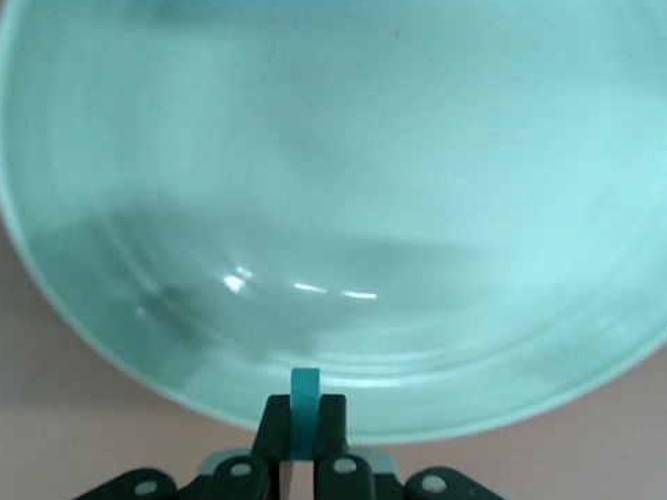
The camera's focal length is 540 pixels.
Input: the depth at the thin teal letter @ column 303, row 395? Tell me briefly.
Output: Depth: 15.3 cm.
Input: what is distance between point column 18, row 405 and the thin teal letter @ column 303, row 395
Tell me briefly.
Output: About 13.6 cm, straight-line.
Input: Tell me the distance between the camera and point column 646, row 409. Answer in a sentence.
Output: The camera is 23.6 cm from point column 646, row 409.
Input: How much distance separates the camera from point column 240, row 44? Tell me briefly.
Output: Approximately 12.5 cm.
Input: Using depth, how far is point column 194, row 311 from point column 646, row 409? Answer in a sentence.
Output: They're about 19.9 cm apart.
Input: Is point column 18, row 405 nearer to the point the photo was taken from than point column 506, row 333?
Output: no
